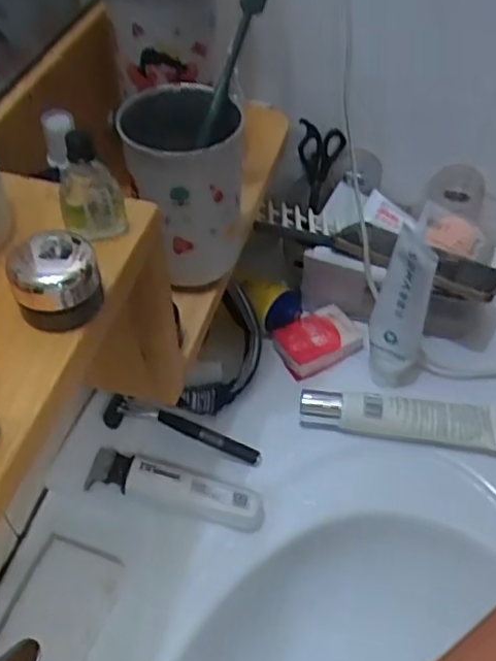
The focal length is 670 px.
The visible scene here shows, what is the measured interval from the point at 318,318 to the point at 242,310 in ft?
0.28

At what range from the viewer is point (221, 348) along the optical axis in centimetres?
67.2

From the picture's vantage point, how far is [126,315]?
374mm

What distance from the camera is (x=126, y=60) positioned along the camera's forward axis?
455mm

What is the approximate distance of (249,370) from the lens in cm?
61.5

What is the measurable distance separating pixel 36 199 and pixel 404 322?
0.37 meters

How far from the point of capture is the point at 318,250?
684mm

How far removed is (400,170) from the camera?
86.9 centimetres

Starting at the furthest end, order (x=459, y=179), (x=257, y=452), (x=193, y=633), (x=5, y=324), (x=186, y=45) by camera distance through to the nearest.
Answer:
(x=459, y=179)
(x=257, y=452)
(x=193, y=633)
(x=186, y=45)
(x=5, y=324)

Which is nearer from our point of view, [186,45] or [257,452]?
[186,45]

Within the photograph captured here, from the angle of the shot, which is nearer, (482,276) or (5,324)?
(5,324)

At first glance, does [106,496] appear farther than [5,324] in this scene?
Yes

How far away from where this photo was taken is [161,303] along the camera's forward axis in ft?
1.21

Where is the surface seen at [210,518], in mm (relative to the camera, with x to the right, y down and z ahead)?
(-31, 156, 547)

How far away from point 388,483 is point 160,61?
0.39m

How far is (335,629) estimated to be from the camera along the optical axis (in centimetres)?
55.5

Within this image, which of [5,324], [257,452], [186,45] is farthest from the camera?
[257,452]

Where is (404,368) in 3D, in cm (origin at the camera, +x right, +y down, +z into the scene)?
(14.6, 3.6, 61.8)

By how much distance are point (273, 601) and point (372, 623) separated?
0.09 m

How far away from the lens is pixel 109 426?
1.901 ft

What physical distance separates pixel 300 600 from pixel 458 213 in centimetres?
42.2

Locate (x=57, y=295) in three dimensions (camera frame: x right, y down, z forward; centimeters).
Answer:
(-7.4, -1.3, 26.1)

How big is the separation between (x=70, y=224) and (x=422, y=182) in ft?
2.36
